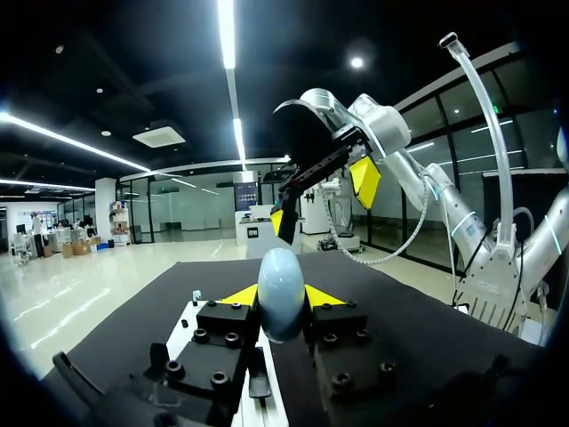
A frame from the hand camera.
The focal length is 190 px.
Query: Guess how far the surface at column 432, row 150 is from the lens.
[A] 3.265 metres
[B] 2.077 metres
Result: B
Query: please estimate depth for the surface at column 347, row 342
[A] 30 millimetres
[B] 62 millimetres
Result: B
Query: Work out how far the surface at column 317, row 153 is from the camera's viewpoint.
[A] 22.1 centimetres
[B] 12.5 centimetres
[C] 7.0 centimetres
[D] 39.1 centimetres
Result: A
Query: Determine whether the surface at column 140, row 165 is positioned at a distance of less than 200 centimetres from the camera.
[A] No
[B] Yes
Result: A
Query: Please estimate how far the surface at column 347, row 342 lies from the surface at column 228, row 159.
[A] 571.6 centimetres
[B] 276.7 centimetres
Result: A
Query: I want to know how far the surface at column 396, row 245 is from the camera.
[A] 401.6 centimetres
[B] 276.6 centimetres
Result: B
